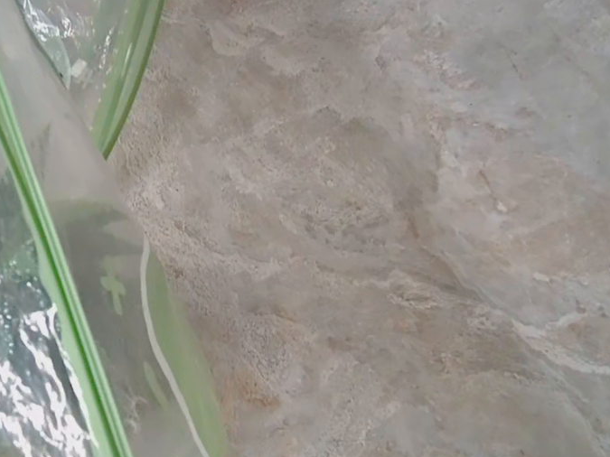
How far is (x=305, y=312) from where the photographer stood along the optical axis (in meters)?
0.427

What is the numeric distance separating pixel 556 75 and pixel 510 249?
0.155m

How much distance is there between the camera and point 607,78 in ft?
1.848

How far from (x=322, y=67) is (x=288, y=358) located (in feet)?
0.750

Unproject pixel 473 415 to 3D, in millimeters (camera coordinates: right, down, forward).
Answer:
(105, 117, 419)

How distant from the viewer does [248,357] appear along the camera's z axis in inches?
15.96

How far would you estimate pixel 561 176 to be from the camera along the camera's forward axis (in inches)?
20.29

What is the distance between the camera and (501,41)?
562mm

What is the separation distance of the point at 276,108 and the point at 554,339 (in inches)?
9.91

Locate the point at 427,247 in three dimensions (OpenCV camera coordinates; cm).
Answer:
(8.1, 1.7, 46.7)

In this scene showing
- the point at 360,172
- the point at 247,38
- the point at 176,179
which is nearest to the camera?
the point at 176,179

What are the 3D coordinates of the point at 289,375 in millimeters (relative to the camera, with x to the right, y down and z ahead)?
(-13, 93, 406)

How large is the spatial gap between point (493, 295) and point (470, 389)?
0.067 metres

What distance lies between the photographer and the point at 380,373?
0.419 m

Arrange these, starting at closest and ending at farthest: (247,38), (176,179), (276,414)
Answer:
(276,414) < (176,179) < (247,38)

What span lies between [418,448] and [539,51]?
32.5 cm

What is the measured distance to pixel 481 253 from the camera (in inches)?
18.65

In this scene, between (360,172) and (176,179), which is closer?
(176,179)

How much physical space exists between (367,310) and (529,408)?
0.389ft

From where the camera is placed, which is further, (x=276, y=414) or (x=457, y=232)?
(x=457, y=232)

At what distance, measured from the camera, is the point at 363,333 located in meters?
0.429

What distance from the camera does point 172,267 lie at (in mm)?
422

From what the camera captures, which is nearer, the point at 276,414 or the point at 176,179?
the point at 276,414
